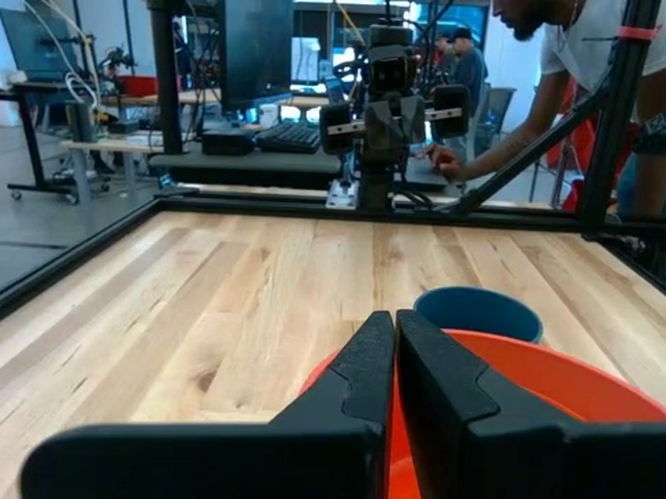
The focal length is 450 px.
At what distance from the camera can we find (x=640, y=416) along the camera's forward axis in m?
0.176

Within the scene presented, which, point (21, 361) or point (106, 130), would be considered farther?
point (106, 130)

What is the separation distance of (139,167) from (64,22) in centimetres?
124.7

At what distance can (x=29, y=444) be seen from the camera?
306 mm

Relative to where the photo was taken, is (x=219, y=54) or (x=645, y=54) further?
(x=219, y=54)

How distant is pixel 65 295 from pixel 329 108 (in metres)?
0.370

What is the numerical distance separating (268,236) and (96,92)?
3.672m

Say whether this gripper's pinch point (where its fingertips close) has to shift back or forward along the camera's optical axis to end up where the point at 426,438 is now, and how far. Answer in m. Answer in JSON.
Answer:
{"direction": "back", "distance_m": 0.033}

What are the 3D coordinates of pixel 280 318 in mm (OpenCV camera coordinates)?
(-53, 71, 465)

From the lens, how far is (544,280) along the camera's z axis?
563mm

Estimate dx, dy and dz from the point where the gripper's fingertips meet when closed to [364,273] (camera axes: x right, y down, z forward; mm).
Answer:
(24, 11, 459)

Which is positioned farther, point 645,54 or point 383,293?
point 645,54

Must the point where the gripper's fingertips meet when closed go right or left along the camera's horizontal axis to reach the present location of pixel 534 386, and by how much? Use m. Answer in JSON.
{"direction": "right", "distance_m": 0.084}

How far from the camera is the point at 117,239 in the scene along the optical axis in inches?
25.69

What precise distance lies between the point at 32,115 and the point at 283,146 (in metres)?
3.454

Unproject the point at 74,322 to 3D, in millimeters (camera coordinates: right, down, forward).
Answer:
(-252, 71, 448)

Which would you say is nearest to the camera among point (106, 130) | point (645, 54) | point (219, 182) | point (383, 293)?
point (383, 293)

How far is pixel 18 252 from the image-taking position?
294.3cm

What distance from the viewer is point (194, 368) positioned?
386mm

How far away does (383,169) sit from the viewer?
73.6cm

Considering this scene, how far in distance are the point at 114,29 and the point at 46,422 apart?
198.46 inches

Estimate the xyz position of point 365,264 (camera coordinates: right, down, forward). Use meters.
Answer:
(0.044, 0.019, 0.595)

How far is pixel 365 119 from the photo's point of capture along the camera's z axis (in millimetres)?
561

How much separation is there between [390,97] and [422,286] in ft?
0.795

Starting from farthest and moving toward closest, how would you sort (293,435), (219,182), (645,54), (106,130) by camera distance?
(106,130) → (219,182) → (645,54) → (293,435)

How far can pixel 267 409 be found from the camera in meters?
0.340

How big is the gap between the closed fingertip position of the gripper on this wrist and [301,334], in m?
0.335
